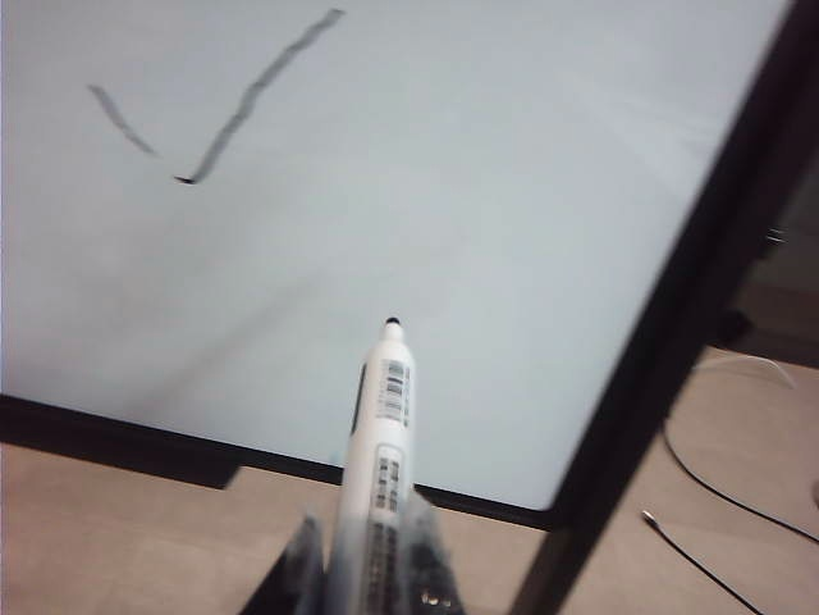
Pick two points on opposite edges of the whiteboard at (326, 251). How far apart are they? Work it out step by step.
Real span ≈ 36.8 cm
Endpoints: (10, 249), (667, 255)
Apparent span = √((667 − 10)² + (255 − 249)²) = 657 px
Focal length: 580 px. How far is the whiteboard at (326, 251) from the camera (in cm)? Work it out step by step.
Depth = focal length × real span ÷ apparent span = 580 × 36.8 ÷ 657 = 32.5 cm
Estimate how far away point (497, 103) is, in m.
0.273
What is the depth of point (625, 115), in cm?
27.0
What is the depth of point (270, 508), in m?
1.138
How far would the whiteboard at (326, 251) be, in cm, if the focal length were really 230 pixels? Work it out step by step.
Depth = focal length × real span ÷ apparent span = 230 × 36.8 ÷ 657 = 12.9 cm
